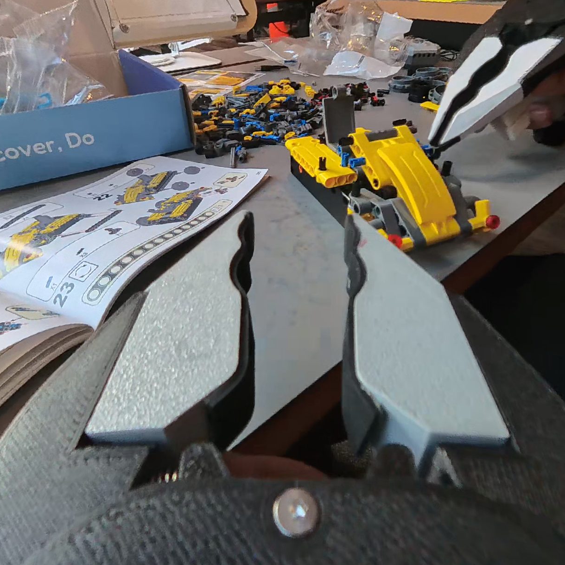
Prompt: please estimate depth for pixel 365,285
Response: 9.5cm

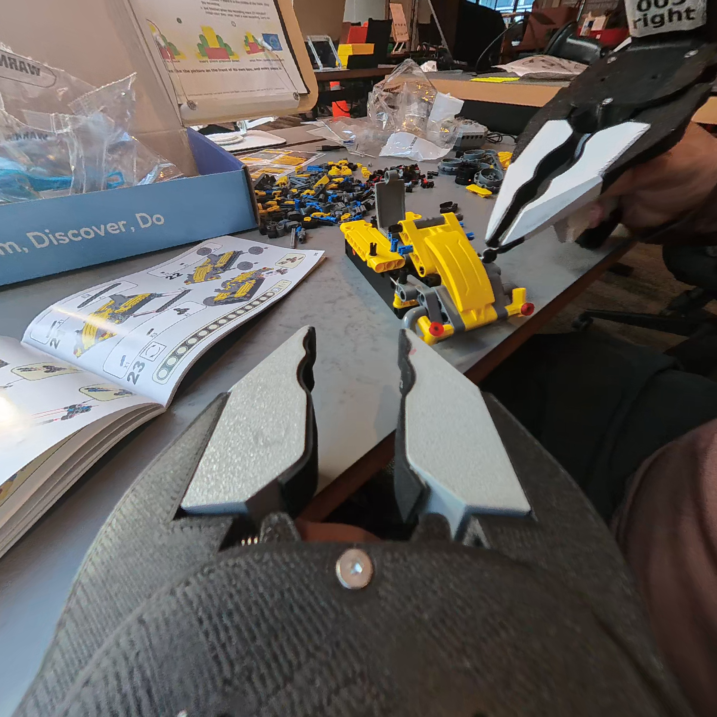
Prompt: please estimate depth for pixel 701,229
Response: 25.2cm

